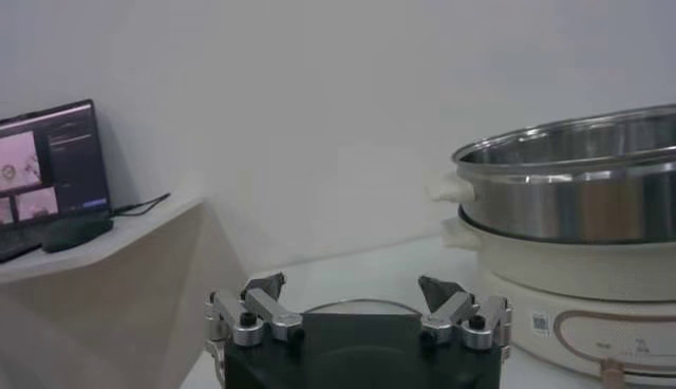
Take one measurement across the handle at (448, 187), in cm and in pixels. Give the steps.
True size ≈ 5.5 cm
Opposite edges: (426, 187), (472, 187)
Size in the image = 472 - 426 = 46 px
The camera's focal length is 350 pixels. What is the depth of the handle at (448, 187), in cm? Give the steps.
Distance = focal length * true size / size in the image = 350 * 5.5 / 46 = 41.8 cm
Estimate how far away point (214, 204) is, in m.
0.80
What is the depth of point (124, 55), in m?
0.75
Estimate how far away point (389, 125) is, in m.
0.73
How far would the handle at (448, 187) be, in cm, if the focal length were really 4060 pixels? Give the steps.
Distance = focal length * true size / size in the image = 4060 * 5.5 / 46 = 485.4 cm
